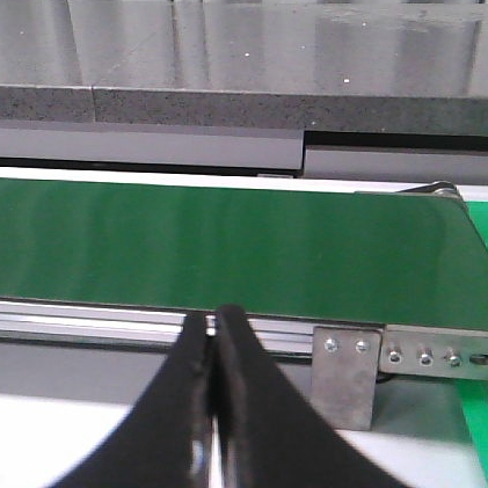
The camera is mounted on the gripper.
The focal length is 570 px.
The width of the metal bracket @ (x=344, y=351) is 3.2 cm.
